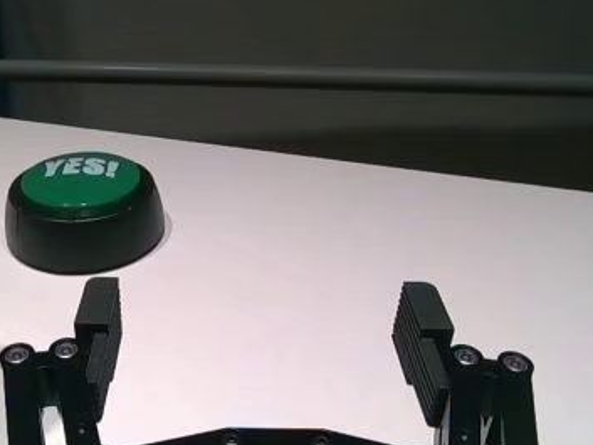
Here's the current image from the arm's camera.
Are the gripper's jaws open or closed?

The gripper's jaws are open.

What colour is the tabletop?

The tabletop is a pale, slightly pinkish white.

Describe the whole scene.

A round push button with a green top marked "YES!" and a black base sits on the left of a pale table. The two dark jaws of a gripper reach in from the bottom of the view. Behind the table is a dark background with a horizontal bar running across it.

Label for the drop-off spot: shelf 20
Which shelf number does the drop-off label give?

Shelf 20

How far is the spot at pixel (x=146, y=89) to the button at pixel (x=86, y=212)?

64.3 cm

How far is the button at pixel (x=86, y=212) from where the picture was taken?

32.4 cm

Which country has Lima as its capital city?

Peru

